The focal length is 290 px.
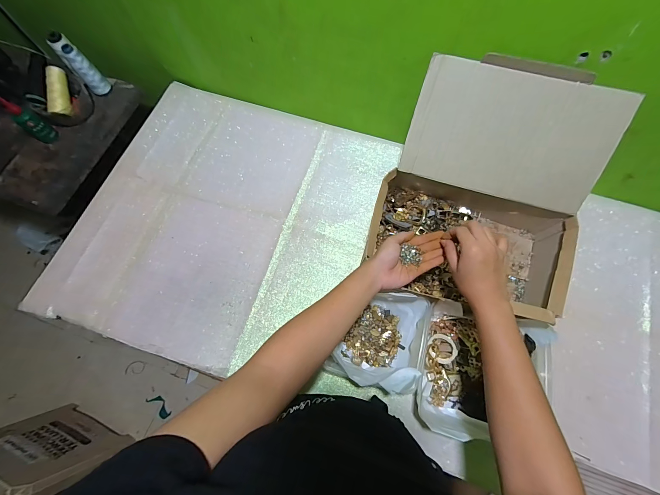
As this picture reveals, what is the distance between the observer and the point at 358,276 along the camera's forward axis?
1.387 ft

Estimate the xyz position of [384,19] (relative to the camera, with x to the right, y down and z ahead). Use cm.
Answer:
(8.6, -35.9, 45.5)

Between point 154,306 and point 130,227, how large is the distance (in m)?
0.19

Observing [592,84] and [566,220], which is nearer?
[592,84]

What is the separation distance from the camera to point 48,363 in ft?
4.26

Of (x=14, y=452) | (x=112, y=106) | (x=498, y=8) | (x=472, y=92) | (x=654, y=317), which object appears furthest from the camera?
(x=14, y=452)

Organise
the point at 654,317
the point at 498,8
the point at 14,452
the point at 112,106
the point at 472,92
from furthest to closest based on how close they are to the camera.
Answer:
the point at 14,452 > the point at 112,106 > the point at 654,317 > the point at 472,92 > the point at 498,8

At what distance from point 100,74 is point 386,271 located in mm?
883

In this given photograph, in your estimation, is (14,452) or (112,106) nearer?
(112,106)

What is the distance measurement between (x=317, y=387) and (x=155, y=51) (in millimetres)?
863

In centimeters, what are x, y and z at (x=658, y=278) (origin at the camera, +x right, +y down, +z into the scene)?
(63.4, 5.9, 55.8)

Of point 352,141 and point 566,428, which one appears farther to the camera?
point 352,141

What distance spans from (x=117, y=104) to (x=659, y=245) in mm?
1311

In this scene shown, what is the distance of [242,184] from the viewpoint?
675mm

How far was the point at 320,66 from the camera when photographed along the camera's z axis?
57.8cm

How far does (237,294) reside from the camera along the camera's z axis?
1.899ft

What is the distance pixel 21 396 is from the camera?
124.9 centimetres

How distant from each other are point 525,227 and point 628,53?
30.6cm

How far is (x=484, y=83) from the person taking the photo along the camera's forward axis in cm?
47.6

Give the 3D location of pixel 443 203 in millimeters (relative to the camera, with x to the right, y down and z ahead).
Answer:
(237, -92, 603)

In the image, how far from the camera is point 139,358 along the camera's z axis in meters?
1.28

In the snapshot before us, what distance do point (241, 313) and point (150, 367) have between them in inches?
40.68

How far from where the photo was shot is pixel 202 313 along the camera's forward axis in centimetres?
56.7
